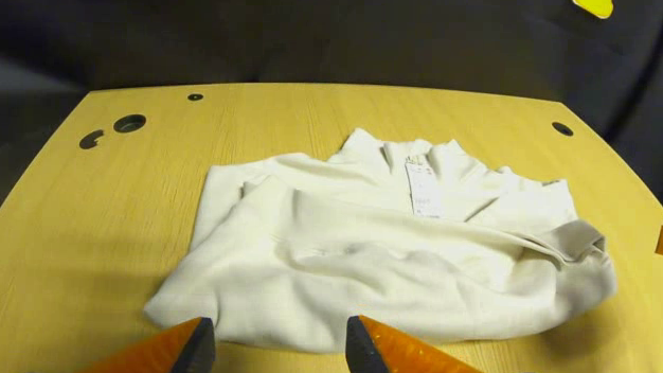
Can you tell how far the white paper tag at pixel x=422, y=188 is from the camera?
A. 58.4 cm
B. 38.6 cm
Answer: B
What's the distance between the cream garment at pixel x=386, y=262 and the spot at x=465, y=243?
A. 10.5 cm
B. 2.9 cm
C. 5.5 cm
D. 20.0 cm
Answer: A
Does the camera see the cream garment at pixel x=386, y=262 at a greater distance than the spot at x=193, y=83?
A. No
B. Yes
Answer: A
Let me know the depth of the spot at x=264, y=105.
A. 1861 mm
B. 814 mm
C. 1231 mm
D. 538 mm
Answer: D
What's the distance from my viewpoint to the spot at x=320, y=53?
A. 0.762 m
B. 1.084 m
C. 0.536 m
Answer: C
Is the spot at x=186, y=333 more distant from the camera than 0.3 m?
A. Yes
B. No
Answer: B
